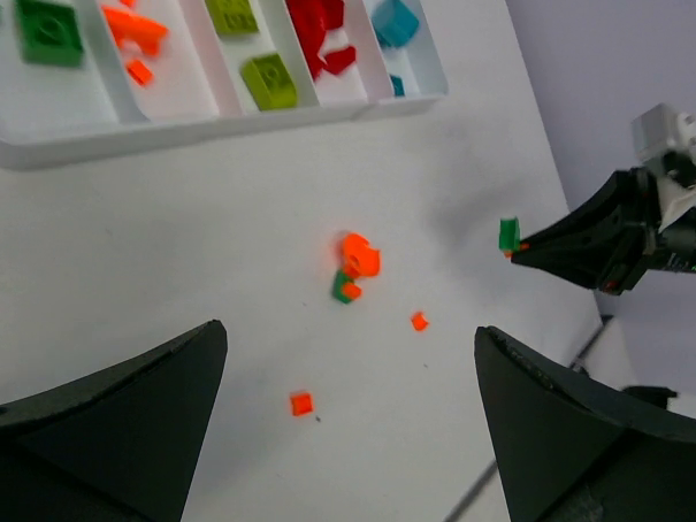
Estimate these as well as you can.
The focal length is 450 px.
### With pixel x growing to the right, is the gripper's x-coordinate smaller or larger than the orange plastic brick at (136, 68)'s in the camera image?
larger

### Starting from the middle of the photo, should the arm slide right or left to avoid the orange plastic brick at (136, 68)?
right

